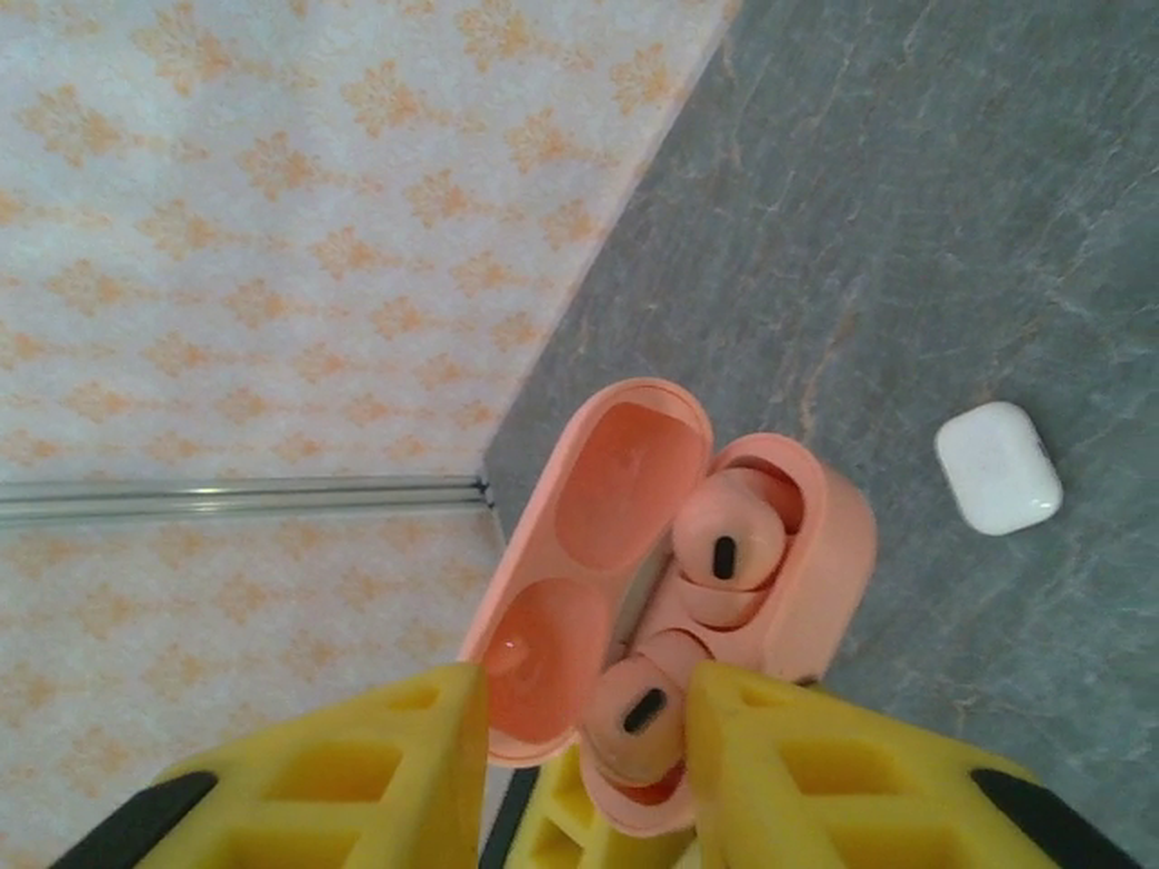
the shut white case depth (from camera) ... 32.6 cm
the shut white case width, estimated ... 4.4 cm
